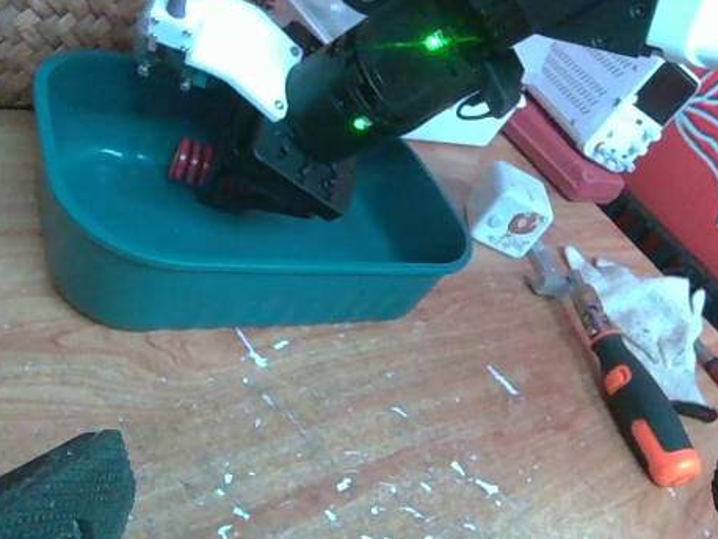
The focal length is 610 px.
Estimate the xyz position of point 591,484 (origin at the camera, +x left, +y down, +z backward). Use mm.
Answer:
(-146, 136, -377)

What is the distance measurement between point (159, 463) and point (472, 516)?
160 millimetres

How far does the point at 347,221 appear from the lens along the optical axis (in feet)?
1.492

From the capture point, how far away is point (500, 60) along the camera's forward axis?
26.6 cm

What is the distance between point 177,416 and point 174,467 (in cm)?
2.5

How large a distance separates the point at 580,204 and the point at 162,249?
533mm

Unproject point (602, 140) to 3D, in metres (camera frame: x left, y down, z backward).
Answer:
(-0.286, -0.152, -0.690)

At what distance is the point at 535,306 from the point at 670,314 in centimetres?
14.7

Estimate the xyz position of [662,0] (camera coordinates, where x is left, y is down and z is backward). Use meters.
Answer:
(-0.112, -0.099, -0.211)

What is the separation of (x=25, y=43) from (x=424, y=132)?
363 millimetres

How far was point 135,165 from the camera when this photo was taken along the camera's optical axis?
38.7 centimetres

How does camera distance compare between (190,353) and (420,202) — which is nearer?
(190,353)

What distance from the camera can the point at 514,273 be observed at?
0.523 meters

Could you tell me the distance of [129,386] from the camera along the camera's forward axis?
0.941ft

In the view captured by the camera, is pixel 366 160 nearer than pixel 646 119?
Yes

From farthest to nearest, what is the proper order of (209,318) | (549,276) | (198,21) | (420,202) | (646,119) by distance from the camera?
(646,119)
(549,276)
(420,202)
(209,318)
(198,21)

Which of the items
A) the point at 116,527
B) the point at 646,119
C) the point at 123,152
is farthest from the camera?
the point at 646,119

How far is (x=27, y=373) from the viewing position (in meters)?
0.271

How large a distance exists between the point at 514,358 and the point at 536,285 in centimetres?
10.0

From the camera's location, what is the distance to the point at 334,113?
30.3 cm

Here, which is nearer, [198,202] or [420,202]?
[198,202]

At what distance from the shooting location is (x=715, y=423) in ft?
1.621

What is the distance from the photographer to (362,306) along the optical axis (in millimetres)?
361
